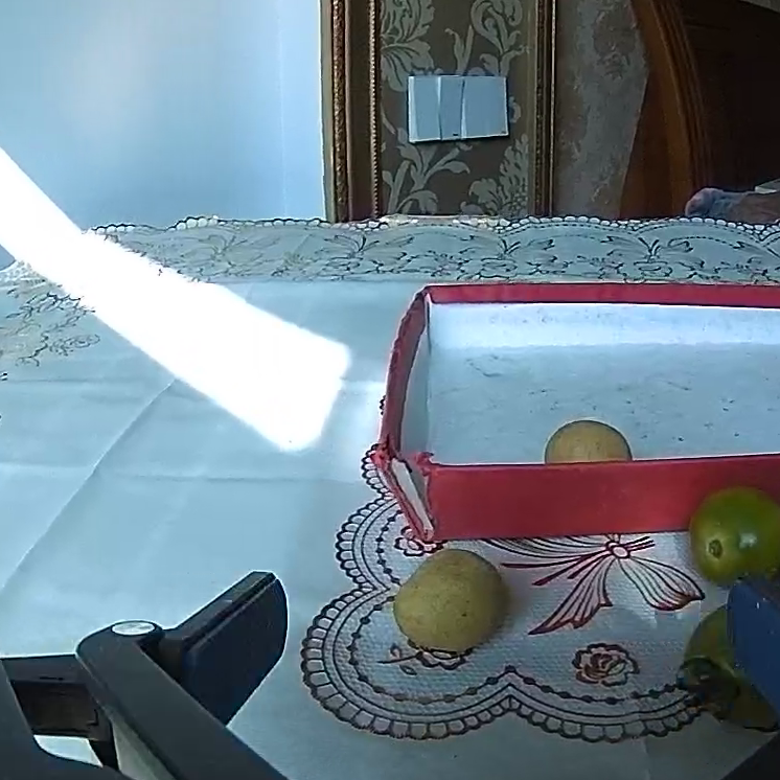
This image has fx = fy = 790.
Which horizontal direction in the camera image points from the green fruit located at (736, 532) toward the yellow-brown round fruit located at (451, 600): right or left?
[1] right
[2] left
Answer:
[2]
If this photo were turned upside down, would the green fruit located at (736, 532) show up to the left or right of the yellow-brown round fruit located at (451, 600)?
[1] right
[2] left
Answer:
[2]
